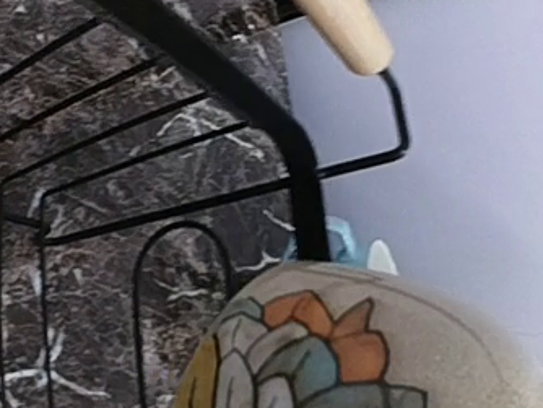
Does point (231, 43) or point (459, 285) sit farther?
point (459, 285)

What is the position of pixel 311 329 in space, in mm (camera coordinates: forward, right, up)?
(83, 6, -19)

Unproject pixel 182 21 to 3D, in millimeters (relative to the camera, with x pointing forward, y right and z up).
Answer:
(152, -26, 52)

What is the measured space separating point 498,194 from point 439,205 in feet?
0.235

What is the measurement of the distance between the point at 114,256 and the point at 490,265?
44.6 centimetres

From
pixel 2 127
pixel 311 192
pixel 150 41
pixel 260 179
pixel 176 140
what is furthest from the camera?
pixel 260 179

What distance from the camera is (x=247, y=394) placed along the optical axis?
7.9 cm

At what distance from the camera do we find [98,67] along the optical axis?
351mm

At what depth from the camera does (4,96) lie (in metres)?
0.275

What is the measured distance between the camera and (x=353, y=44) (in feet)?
0.569

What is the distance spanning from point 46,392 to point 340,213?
48.9 centimetres

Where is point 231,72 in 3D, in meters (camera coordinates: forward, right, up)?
(0.178, -0.013, 0.043)

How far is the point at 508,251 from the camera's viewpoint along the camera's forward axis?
0.600 meters

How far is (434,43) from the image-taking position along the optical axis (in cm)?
65.9

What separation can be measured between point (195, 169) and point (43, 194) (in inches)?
6.35

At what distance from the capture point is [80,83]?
0.333m

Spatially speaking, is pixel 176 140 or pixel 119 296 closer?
pixel 119 296

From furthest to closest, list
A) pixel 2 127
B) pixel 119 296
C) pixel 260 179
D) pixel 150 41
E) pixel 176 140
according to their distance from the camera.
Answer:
pixel 260 179, pixel 176 140, pixel 119 296, pixel 2 127, pixel 150 41

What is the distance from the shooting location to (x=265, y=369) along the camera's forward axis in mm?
80

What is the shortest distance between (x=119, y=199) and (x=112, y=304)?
6.8 centimetres

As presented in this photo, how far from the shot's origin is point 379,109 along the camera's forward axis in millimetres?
686

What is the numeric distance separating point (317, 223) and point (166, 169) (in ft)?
0.673

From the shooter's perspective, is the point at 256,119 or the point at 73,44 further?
the point at 73,44
